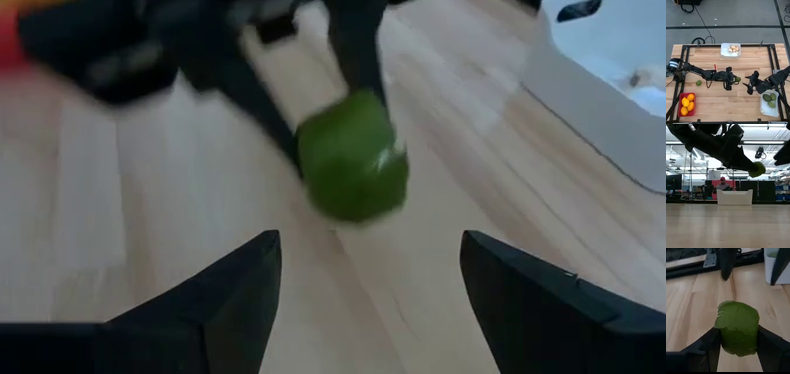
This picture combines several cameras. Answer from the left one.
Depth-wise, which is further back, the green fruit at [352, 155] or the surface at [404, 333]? That's the surface at [404, 333].
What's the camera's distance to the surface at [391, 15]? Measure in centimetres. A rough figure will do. Roughly 48 cm from the viewpoint.
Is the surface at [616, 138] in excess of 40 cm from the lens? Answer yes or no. No
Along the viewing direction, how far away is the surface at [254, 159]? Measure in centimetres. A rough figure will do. 32 cm.
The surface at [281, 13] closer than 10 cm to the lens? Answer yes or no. No
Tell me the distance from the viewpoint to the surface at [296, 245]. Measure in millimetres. Estimated at 265 mm.
